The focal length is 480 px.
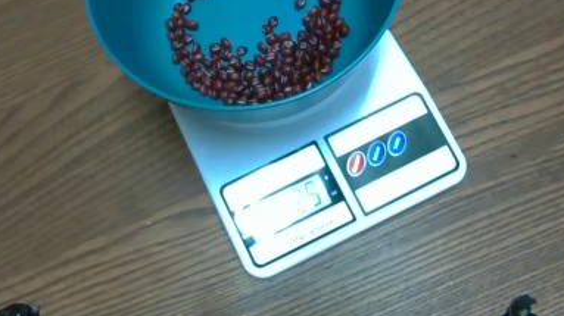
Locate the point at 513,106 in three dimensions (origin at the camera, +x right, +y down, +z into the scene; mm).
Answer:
(154, -34, 321)

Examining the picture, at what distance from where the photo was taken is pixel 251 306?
0.295m

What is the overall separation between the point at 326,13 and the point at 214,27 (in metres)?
0.071

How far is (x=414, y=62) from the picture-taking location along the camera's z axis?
0.335m

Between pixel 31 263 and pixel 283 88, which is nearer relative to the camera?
pixel 283 88

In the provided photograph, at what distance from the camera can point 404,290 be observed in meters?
0.292

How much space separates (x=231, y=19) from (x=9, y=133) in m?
0.181

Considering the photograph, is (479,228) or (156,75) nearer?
(156,75)

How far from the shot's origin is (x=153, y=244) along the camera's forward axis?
30.9 cm

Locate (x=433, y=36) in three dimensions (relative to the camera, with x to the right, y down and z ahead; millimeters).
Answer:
(107, -86, 340)

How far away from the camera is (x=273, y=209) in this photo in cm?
29.2

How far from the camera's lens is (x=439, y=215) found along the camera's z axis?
0.996ft

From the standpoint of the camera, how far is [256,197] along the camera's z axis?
0.294 metres

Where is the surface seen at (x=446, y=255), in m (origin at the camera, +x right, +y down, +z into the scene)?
(0.102, 0.060, 0.296)

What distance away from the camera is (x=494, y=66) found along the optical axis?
330 mm

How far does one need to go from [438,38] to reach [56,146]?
279mm

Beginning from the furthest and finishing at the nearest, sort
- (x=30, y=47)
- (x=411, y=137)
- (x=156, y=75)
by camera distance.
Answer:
(x=30, y=47) > (x=411, y=137) > (x=156, y=75)

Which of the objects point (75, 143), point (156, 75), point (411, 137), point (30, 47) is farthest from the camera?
point (30, 47)

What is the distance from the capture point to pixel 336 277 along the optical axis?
0.297 meters

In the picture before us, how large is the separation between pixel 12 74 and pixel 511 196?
0.361 m

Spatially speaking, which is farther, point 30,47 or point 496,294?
point 30,47

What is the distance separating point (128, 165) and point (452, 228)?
0.217 m

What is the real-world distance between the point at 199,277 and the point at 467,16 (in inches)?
10.16
